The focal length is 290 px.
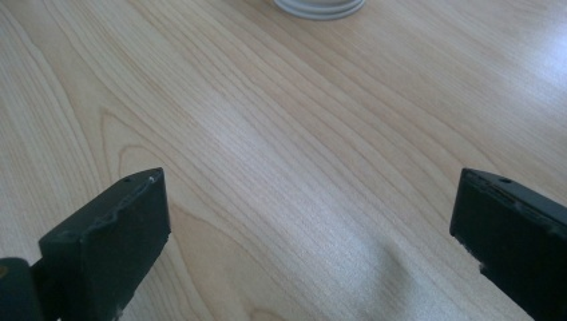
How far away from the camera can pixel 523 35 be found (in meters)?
0.193

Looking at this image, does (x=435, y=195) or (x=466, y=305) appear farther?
(x=435, y=195)

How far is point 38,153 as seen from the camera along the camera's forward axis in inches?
5.62

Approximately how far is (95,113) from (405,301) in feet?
0.572

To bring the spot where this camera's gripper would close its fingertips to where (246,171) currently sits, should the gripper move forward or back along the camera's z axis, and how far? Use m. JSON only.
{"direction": "forward", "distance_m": 0.026}

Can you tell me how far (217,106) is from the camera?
0.159 meters

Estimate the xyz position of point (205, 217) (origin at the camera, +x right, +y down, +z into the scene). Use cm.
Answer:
(-3.4, 2.5, 12.7)

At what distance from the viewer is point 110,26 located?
195mm

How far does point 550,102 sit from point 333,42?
0.422ft

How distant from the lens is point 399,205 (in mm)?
131

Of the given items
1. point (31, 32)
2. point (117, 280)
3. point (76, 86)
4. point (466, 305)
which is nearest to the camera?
point (117, 280)

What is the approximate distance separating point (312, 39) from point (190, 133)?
10.1cm

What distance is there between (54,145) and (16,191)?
0.027m

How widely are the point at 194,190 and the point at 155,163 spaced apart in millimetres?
25

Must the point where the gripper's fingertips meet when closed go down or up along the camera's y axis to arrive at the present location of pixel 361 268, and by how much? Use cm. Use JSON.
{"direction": "down", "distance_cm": 3.7}

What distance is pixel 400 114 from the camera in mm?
158

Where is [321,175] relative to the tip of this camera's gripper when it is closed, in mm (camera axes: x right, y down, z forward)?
(9, 1, 26)

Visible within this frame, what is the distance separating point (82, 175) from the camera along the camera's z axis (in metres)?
0.137

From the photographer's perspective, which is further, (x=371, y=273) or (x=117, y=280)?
(x=371, y=273)

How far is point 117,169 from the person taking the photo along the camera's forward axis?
0.454ft

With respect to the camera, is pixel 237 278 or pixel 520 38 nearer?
pixel 237 278

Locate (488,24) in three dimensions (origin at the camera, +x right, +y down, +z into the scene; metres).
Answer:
(0.142, -0.094, 0.199)

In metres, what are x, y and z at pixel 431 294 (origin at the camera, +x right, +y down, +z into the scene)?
(0.058, 0.052, 0.112)

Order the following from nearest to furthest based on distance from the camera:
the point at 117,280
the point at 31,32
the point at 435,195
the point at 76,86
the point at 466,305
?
the point at 117,280 → the point at 466,305 → the point at 435,195 → the point at 76,86 → the point at 31,32

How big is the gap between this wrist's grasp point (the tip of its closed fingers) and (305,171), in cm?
2.7

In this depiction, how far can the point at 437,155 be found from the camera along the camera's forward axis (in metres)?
0.145
